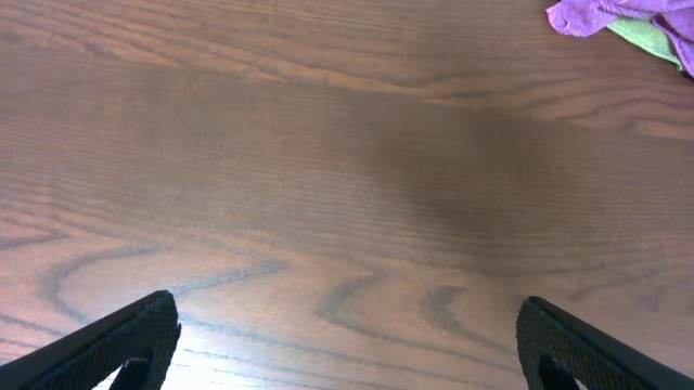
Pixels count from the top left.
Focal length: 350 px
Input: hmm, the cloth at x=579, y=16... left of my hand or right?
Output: Looks like right.
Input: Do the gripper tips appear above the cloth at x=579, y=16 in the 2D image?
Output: No.
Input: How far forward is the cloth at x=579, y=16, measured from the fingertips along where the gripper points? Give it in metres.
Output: Still 0.355m.
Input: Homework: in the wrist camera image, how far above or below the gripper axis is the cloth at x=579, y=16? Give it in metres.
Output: It's 0.089m up.
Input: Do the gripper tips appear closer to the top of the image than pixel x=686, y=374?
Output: Yes.
